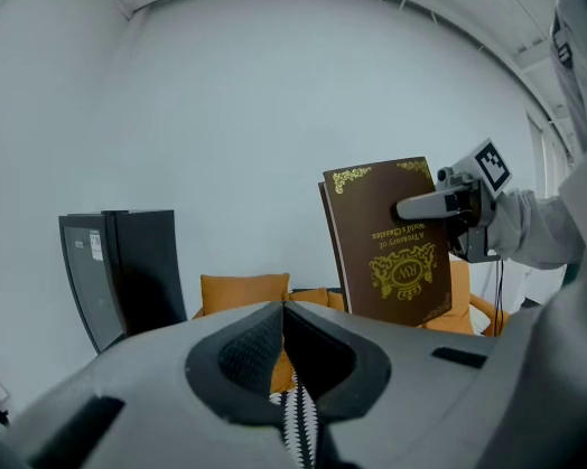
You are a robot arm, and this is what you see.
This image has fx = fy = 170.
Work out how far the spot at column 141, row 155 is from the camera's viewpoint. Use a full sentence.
In camera coordinates, the spot at column 141, row 155 has a depth of 25 in.
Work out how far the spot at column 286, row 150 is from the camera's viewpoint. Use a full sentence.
In camera coordinates, the spot at column 286, row 150 has a depth of 27 in.
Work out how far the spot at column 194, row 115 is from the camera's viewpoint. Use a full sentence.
In camera coordinates, the spot at column 194, row 115 has a depth of 25 in.
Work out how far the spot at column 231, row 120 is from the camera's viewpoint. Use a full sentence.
In camera coordinates, the spot at column 231, row 120 has a depth of 26 in.
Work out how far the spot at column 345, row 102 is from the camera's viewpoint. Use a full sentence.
In camera coordinates, the spot at column 345, row 102 has a depth of 26 in.
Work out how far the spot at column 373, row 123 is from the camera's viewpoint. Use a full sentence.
In camera coordinates, the spot at column 373, row 123 has a depth of 27 in.
